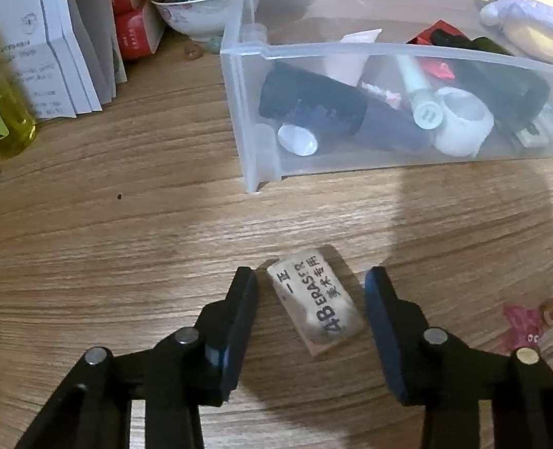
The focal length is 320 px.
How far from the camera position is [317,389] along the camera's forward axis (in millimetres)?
109

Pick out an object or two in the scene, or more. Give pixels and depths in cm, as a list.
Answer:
- bench (117, 276): 13.9 cm
- eraser (318, 306): 11.6 cm

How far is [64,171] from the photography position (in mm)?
179

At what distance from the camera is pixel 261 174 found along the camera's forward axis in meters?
0.156

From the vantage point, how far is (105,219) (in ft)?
0.514

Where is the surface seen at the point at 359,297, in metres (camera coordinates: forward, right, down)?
(0.127, 0.034, 0.031)

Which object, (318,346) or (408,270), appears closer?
(318,346)

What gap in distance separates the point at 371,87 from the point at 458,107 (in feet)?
0.163

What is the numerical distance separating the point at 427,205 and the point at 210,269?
111 millimetres

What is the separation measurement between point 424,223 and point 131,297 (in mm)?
144

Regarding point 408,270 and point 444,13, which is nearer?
point 408,270

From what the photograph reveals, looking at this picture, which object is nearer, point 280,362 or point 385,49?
point 385,49

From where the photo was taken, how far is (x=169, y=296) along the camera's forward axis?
0.435ft

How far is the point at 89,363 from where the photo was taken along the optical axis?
69 mm

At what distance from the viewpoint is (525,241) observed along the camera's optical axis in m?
0.131

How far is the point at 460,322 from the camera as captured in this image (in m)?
0.115

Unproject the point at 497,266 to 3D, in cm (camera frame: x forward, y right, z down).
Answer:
(12.6, 10.6, 2.3)

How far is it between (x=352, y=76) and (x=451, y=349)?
0.098m
